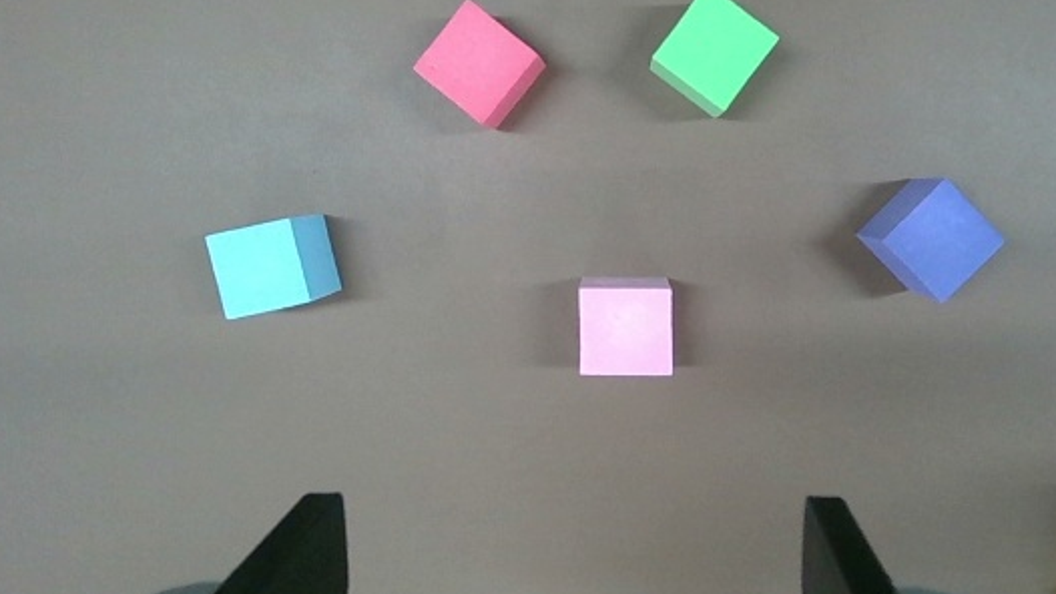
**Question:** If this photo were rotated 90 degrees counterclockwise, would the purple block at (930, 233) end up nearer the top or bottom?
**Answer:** Top

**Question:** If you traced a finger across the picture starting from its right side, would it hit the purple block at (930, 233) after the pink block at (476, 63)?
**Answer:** No

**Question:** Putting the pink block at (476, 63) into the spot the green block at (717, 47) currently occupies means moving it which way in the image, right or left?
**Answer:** Right

